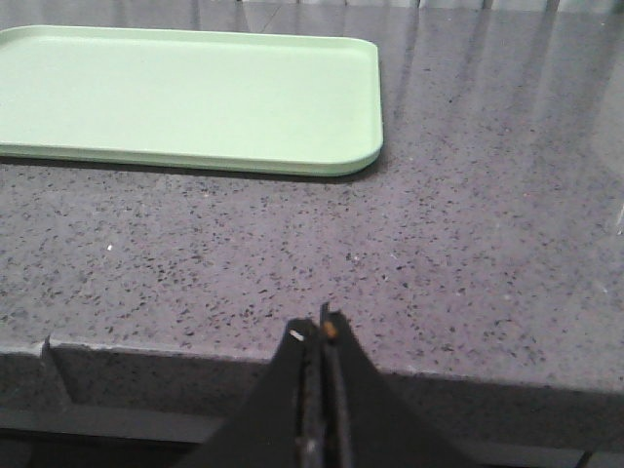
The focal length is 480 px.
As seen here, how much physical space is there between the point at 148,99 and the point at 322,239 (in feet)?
0.688

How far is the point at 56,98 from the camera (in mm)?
366

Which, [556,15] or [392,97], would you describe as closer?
[392,97]

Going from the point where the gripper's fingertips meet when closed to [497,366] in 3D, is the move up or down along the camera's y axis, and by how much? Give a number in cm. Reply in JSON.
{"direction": "down", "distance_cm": 2.0}

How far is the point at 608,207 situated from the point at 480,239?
0.083m

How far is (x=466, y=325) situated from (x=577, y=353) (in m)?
0.040

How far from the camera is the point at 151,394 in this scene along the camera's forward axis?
0.613 feet

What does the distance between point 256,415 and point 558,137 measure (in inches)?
12.85

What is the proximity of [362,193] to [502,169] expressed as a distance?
0.305 ft

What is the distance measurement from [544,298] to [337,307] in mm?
87

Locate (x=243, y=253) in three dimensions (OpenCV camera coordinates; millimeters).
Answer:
(-31, 14, 224)

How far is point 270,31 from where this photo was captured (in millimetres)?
562

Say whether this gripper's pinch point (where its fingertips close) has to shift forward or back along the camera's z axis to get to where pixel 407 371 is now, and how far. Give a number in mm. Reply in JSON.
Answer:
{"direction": "forward", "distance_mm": 55}

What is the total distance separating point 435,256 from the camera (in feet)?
0.736

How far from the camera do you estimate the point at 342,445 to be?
0.216 feet

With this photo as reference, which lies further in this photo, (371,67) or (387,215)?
(371,67)

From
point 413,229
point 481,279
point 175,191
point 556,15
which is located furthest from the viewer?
point 556,15

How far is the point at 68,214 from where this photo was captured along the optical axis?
0.249m

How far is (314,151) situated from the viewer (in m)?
0.306

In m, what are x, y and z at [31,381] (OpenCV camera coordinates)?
(-0.105, 0.060, 0.183)

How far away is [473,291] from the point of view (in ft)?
0.674

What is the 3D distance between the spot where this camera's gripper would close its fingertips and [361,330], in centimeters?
7.3

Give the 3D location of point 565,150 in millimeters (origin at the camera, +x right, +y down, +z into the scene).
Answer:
(168, -47, 317)

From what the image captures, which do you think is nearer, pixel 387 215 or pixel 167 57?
pixel 387 215

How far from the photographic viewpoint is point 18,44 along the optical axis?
1.591ft

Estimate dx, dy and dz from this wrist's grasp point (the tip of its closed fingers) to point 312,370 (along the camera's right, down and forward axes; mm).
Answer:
(-2, -4, -27)

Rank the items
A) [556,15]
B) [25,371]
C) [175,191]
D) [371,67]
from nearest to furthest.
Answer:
[25,371]
[175,191]
[371,67]
[556,15]
